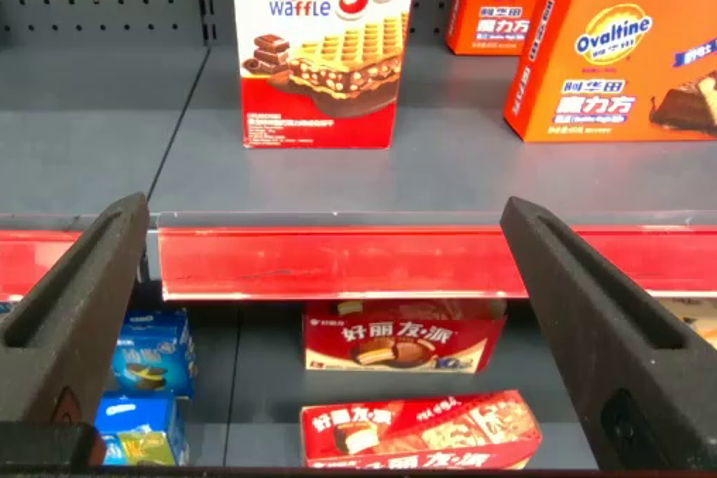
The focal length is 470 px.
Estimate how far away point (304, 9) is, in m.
0.26
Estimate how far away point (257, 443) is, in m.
0.55
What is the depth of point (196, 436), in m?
0.56
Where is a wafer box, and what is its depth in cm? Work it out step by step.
Position in the image: (326, 55)
Edge pixels: (239, 59), (404, 59)
Apparent size = 404 - 239 = 165 px
Physical size: about 9.9 cm
Distance = focal length * physical size / apparent size = 470 * 9.9 / 165 = 28.2 cm
